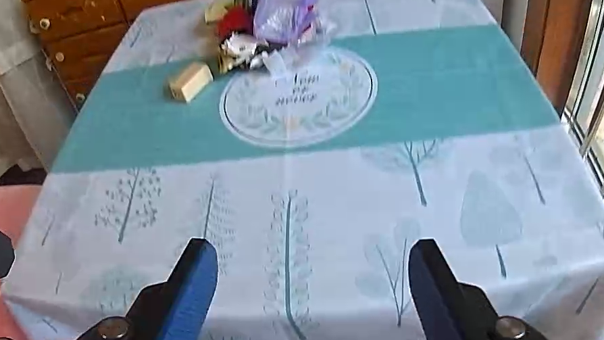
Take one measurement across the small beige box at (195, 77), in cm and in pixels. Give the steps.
Real size ≈ 6.9 cm
Edge pixels: (172, 97), (209, 67)
Size in pixels = √((209 - 172)² + (97 - 67)²) = 48 px
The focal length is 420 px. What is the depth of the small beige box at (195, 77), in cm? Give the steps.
Distance from the camera = focal length · real size / size in pixels = 420 · 6.9 / 48 = 60.4 cm
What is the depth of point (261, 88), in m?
0.573
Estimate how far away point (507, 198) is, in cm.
38.4
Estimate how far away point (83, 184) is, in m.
0.489
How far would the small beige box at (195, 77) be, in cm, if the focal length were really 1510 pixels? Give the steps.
Distance from the camera = focal length · real size / size in pixels = 1510 · 6.9 / 48 = 217.1 cm
